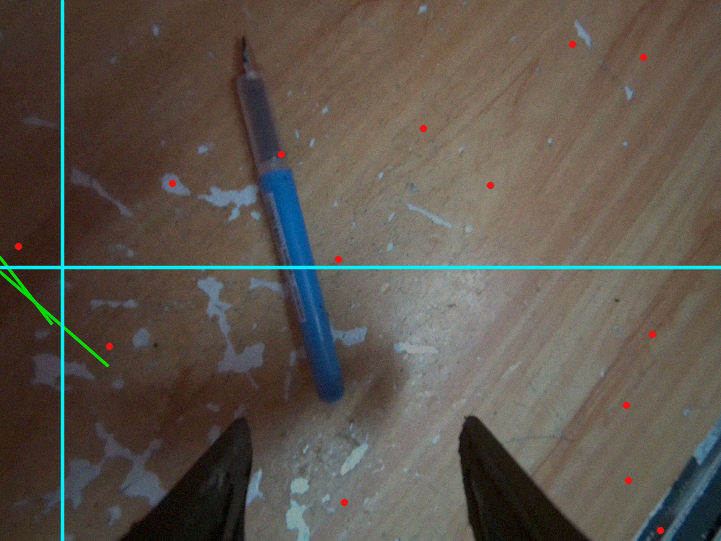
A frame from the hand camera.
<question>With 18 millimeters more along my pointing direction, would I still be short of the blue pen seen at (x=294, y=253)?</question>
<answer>yes</answer>
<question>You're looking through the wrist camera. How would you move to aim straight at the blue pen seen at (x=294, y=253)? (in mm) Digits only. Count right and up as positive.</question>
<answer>-19, +43</answer>
